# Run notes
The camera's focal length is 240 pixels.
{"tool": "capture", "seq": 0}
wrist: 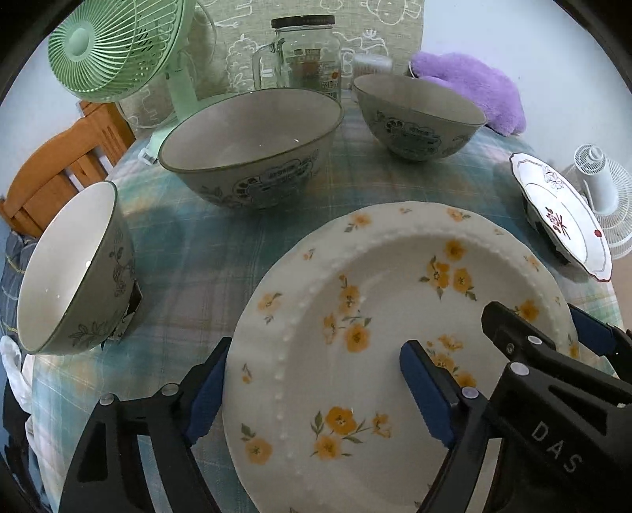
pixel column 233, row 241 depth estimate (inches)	6.4
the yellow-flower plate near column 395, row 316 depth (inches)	4.9
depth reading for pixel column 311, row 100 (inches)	5.8
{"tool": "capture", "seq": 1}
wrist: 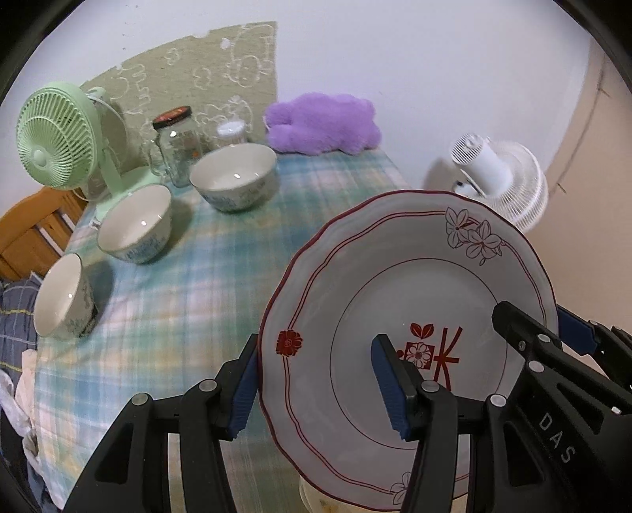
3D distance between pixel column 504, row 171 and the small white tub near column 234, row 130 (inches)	23.3
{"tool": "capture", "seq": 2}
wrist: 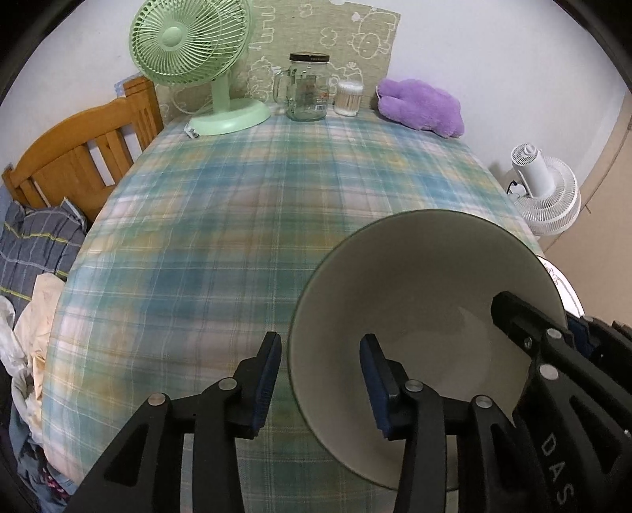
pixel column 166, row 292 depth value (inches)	7.5
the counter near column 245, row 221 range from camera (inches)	9.5
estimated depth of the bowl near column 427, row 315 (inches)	5.2
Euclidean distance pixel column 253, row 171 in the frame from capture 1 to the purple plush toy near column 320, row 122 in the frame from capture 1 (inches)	6.5
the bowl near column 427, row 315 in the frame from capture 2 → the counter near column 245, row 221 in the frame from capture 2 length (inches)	7.7
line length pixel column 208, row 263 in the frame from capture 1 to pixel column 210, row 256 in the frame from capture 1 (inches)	0.4
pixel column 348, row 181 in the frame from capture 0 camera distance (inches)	7.5
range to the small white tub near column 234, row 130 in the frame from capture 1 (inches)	14.2
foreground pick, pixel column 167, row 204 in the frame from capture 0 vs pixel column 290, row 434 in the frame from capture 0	pixel column 290, row 434 in the frame from capture 0
